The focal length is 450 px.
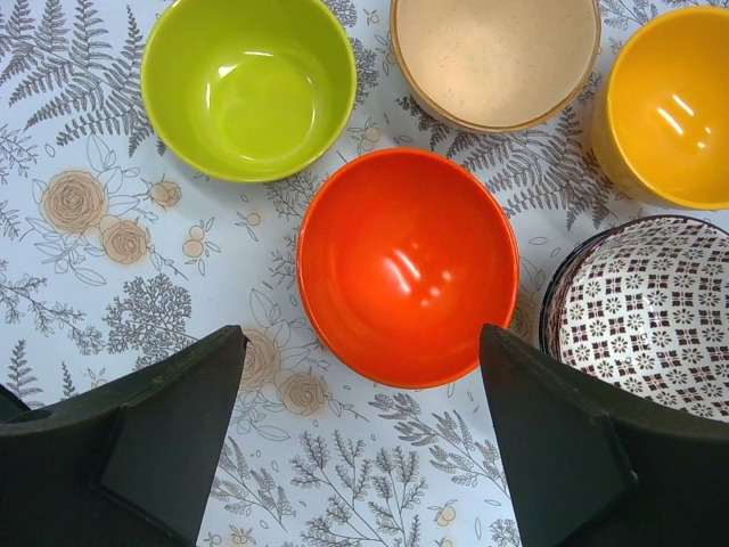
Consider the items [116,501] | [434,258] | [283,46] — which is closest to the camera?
[116,501]

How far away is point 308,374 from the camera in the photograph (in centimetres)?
28.1

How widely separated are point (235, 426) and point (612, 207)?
28.2 cm

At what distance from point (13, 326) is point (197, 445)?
0.242 metres

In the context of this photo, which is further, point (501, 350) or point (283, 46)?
point (283, 46)

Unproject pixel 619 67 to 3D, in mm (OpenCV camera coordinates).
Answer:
(137, -114, 239)

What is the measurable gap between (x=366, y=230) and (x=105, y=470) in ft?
0.601

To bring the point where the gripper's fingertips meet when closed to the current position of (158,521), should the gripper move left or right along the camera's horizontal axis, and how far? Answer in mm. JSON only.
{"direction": "left", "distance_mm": 40}

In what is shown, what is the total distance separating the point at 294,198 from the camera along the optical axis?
28.4 cm

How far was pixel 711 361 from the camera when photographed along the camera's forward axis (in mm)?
240

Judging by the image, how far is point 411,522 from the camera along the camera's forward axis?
28.2cm

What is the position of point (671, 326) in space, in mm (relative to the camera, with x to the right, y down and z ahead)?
(179, 28, 258)

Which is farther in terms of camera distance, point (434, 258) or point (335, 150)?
point (335, 150)

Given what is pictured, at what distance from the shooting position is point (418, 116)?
290mm

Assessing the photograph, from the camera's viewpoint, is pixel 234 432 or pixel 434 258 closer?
pixel 434 258

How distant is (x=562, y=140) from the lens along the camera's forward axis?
0.964 feet

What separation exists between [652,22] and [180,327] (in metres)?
0.320

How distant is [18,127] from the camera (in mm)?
278

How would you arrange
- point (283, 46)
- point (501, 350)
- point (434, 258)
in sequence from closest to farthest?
1. point (501, 350)
2. point (434, 258)
3. point (283, 46)

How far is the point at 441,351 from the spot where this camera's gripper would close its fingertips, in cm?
8.4

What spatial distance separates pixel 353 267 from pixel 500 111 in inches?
5.35

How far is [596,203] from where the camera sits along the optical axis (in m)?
0.294

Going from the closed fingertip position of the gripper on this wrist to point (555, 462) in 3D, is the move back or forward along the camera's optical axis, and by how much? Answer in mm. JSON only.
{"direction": "back", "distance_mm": 59}

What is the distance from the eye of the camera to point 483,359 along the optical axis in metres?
0.145

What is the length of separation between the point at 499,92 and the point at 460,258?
0.119 metres

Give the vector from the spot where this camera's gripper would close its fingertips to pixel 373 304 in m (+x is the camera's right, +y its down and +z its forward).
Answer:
(0.006, -0.005, 0.095)

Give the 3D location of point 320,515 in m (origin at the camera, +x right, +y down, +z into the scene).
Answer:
(-0.028, 0.149, 0.279)
